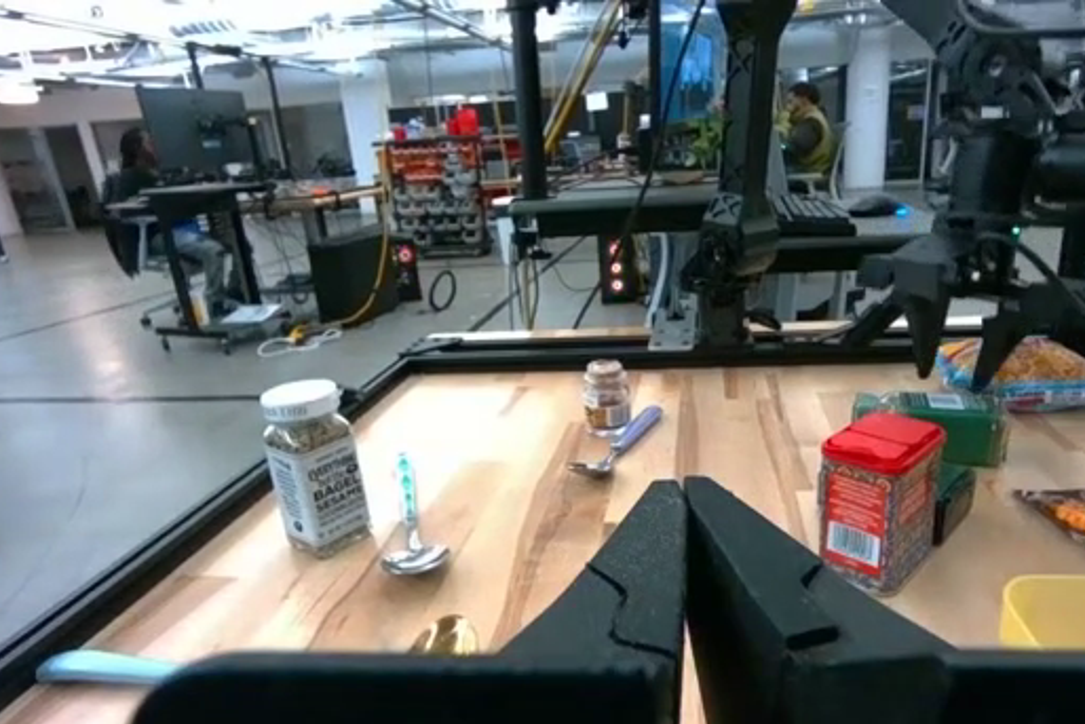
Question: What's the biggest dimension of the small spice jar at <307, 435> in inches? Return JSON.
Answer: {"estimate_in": 4.5}

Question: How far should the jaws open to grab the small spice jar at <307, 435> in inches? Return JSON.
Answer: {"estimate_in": 2.0}

